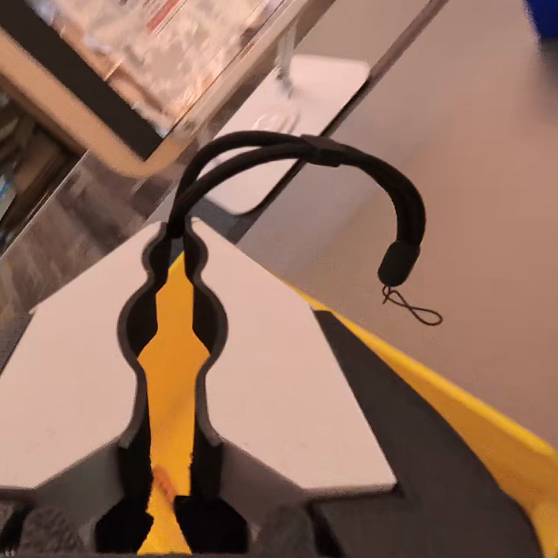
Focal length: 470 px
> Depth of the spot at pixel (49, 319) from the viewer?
3.4 inches
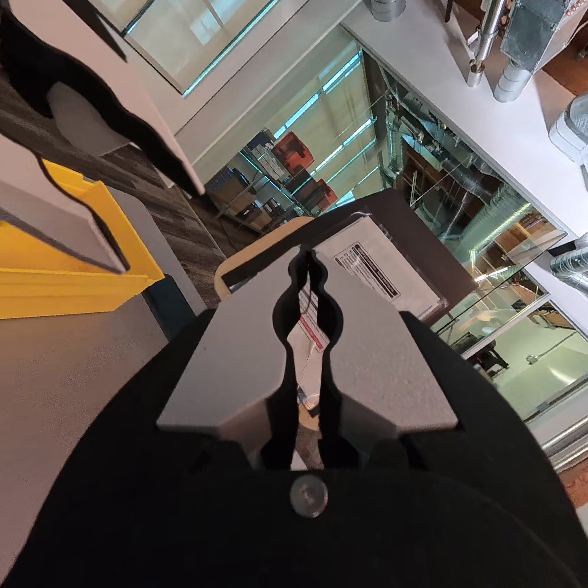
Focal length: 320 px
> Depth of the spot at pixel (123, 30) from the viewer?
94.5 inches
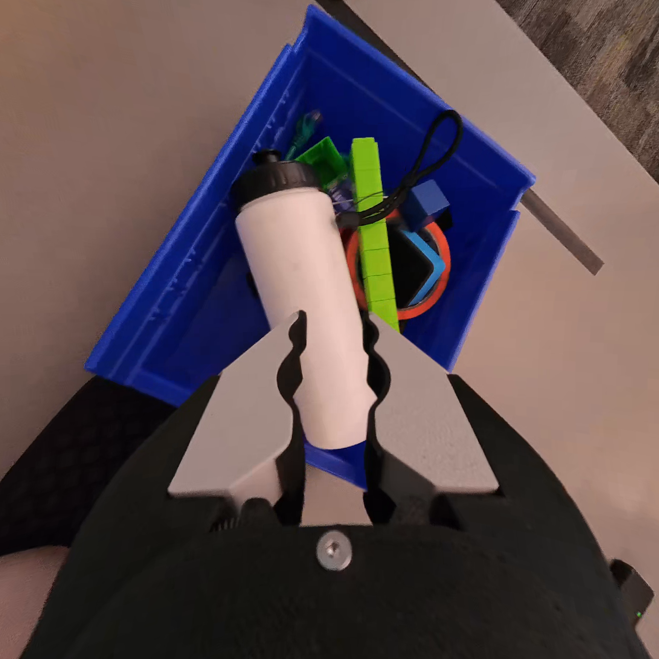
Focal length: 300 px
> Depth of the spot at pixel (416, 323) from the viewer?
11.6 inches
